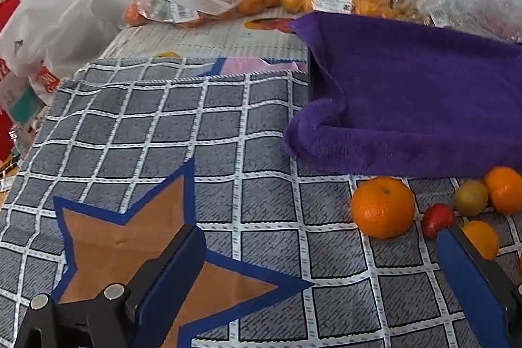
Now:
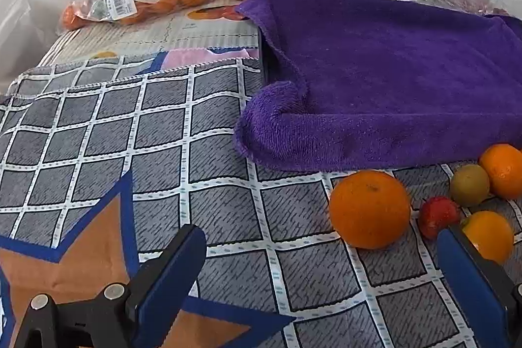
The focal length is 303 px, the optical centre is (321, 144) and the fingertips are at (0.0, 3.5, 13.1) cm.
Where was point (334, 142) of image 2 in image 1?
[361, 152]
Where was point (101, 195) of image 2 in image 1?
[166, 175]
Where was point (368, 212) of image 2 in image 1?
[380, 209]
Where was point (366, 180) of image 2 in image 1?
[382, 184]
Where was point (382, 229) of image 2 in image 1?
[389, 224]
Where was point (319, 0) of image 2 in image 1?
[363, 22]
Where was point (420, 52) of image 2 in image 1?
[449, 76]
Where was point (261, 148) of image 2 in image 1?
[303, 150]
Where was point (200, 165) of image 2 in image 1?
[252, 159]
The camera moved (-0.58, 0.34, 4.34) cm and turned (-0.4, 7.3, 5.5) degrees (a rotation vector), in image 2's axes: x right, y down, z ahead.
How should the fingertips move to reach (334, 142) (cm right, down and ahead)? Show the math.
Match in image 1: (361, 152)
Lens distortion: too large to triangulate
Estimated depth ≈ 16.6 cm
Right of the camera = (x - centre x) × depth / focal length = (334 - 321) × 16.6 / 303 = 0.7 cm
Down from the camera = (y - centre y) × depth / focal length = (142 - 144) × 16.6 / 303 = -0.1 cm
Offset = (right, down, depth) - fingertips = (0.7, -0.1, 16.6) - (0.0, 3.5, 13.1) = (0.7, -3.6, 3.5) cm
Between the fingers? no
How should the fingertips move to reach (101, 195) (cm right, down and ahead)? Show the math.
Match in image 1: (166, 175)
Lens distortion: too large to triangulate
Estimated depth ≈ 14.3 cm
Right of the camera ≈ -13.1 cm
Down from the camera ≈ 3.0 cm
Offset = (right, down, depth) - fingertips = (-13.1, 3.0, 14.3) - (0.0, 3.5, 13.1) = (-13.1, -0.5, 1.2) cm
Between the fingers? no
